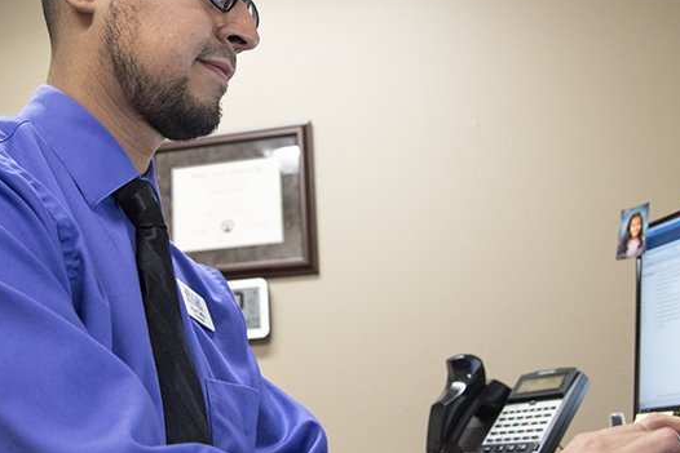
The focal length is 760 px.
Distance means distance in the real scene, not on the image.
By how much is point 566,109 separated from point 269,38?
32.2 inches

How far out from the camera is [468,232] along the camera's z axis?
188 cm

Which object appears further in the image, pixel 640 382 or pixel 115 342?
pixel 640 382

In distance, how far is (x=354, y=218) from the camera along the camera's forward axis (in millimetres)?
1952

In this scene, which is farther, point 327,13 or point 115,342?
point 327,13

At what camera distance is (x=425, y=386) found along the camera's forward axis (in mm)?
1820

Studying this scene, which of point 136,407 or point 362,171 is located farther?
point 362,171

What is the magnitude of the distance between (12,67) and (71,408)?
78.3 inches

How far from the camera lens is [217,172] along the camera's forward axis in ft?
6.66

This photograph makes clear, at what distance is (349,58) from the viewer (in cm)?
205

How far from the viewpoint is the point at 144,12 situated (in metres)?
1.01

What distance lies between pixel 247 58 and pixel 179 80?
114 cm

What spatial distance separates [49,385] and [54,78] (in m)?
0.64

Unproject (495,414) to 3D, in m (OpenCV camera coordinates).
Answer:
(0.29, 0.35, 1.43)

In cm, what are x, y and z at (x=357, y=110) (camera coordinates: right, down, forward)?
(4, -31, 201)

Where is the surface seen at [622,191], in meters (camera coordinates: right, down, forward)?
(0.66, -0.08, 1.82)

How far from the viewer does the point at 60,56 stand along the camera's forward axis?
3.47 feet

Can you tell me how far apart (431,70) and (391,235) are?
0.45 meters

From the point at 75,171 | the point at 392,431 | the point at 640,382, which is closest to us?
the point at 75,171

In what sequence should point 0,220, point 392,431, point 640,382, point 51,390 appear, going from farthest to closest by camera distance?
point 392,431
point 640,382
point 0,220
point 51,390

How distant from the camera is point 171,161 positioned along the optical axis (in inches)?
80.7

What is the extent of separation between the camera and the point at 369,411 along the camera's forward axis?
6.03 feet

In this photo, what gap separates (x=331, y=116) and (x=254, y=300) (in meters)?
0.53
